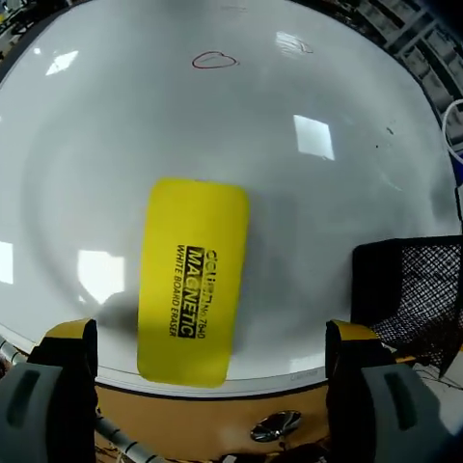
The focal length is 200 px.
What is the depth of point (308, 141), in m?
0.133
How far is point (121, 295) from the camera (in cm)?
11.6
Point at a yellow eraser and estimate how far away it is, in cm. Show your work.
Pixel: (197, 219)
Edge pixels: (139, 276), (239, 289)
Size in the image = √((239 − 139)² + (289 − 276)²) = 101 px
Physical size ≈ 4.9 cm
Depth = focal length × physical size / size in the image = 200 × 4.9 / 101 = 9.7 cm
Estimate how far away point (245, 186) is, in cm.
12.6
